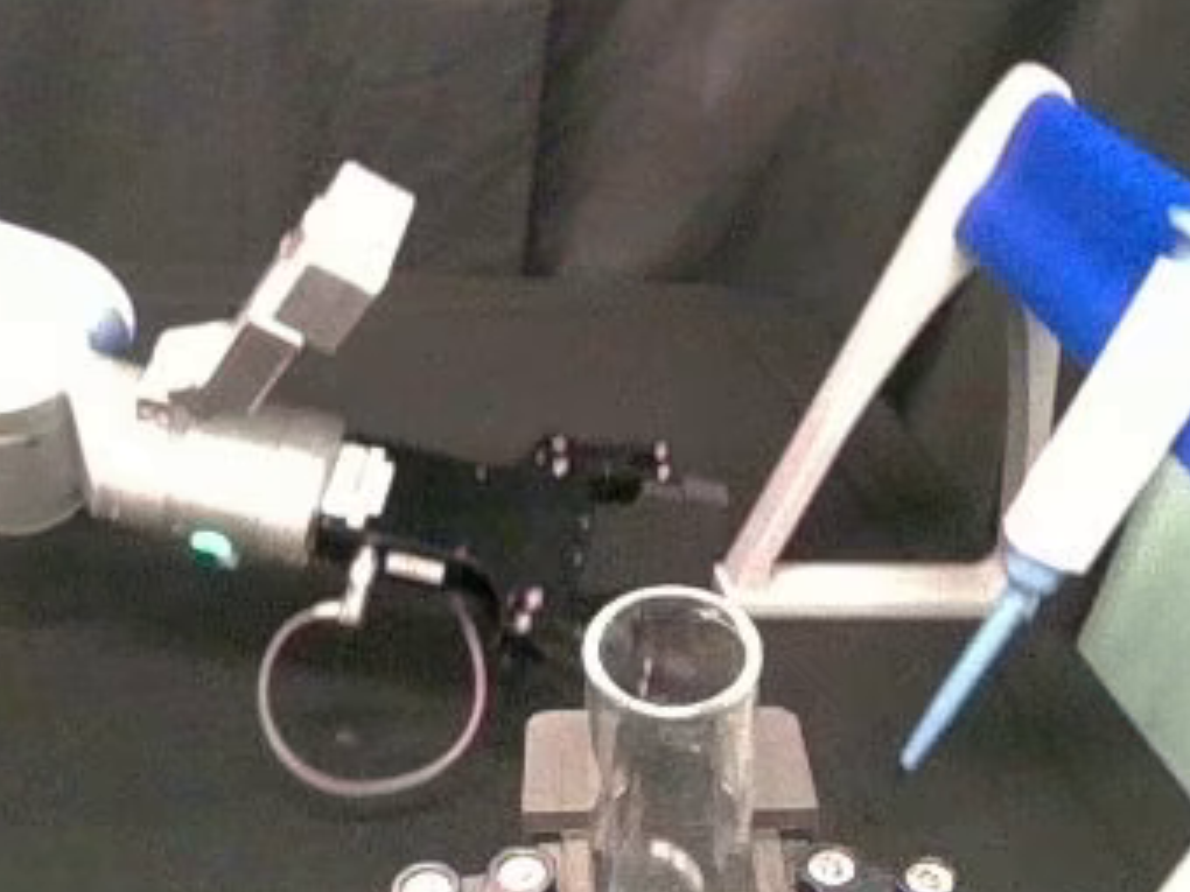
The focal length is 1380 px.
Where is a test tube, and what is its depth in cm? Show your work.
Pixel: (673, 655)
Edges: (596, 811), (750, 811)
Span in pixels = 750 - 596 = 154 px
Actual span ≈ 1.8 cm
Depth = focal length × actual span / span in pixels = 1380 × 1.8 / 154 = 16.1 cm
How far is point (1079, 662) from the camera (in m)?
0.662
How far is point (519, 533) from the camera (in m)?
0.502
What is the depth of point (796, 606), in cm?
66.1
